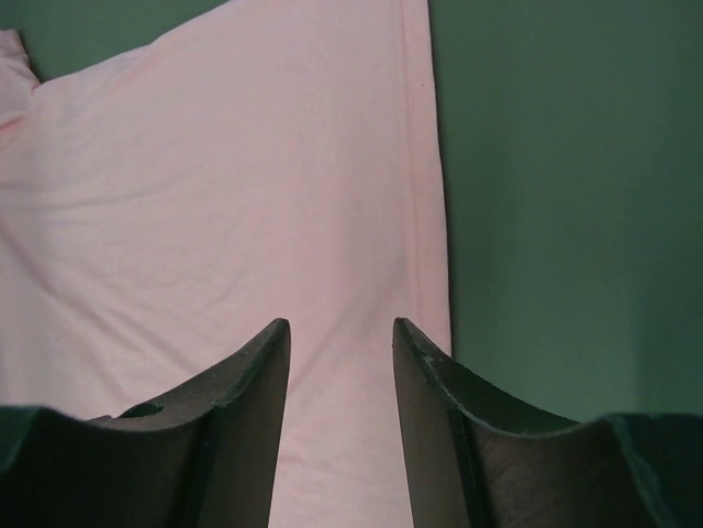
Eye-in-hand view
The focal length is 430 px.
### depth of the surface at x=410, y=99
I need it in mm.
261 millimetres

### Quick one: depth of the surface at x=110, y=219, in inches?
15 inches

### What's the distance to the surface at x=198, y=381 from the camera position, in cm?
9 centimetres

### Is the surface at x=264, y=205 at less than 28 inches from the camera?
yes

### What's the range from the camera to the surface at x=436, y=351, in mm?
113 millimetres

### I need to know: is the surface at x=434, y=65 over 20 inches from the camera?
no

